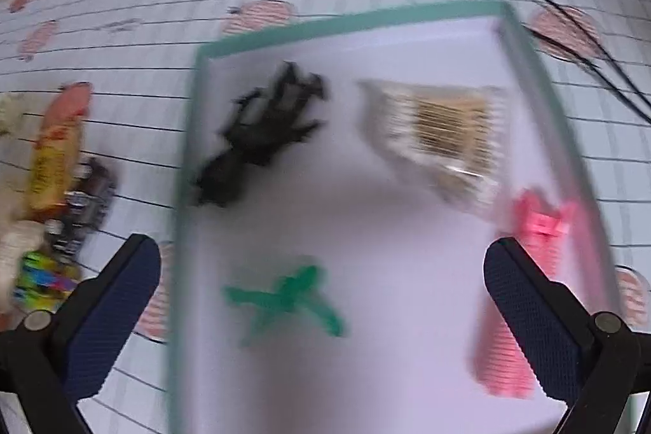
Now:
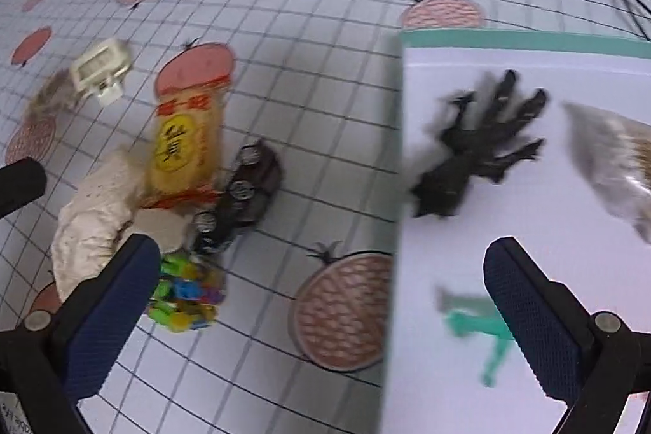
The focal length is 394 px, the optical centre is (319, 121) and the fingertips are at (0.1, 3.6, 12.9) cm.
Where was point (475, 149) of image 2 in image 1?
[249, 140]
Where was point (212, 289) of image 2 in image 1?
[68, 279]
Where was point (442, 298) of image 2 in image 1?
[228, 275]
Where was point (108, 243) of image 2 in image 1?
out of view
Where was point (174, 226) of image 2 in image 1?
[37, 232]
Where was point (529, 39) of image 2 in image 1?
[324, 27]
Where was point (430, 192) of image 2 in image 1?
[208, 183]
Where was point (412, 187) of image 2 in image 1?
[196, 181]
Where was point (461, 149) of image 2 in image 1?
[237, 142]
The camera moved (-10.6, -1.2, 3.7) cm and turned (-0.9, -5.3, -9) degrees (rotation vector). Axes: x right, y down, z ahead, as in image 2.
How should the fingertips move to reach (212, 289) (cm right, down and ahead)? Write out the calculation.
In image 1: (68, 279)
Lens distortion: too large to triangulate
Depth ≈ 18.6 cm
Right of the camera ≈ -5.5 cm
Down from the camera ≈ 8.7 cm
From the fingertips = (right, down, depth) - fingertips = (-5.5, 8.7, 18.6) - (0.1, 3.6, 12.9) = (-5.6, 5.1, 5.7) cm
Is that point where the fingertips would close? no
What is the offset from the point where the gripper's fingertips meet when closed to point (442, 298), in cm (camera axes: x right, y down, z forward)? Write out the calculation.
In image 1: (228, 275)
Lens distortion: too large to triangulate
Depth ≈ 17.7 cm
Right of the camera ≈ 6.2 cm
Down from the camera ≈ 8.9 cm
From the fingertips = (right, down, depth) - fingertips = (6.2, 8.9, 17.7) - (0.1, 3.6, 12.9) = (6.1, 5.3, 4.8) cm
Is that point where the fingertips would close? no
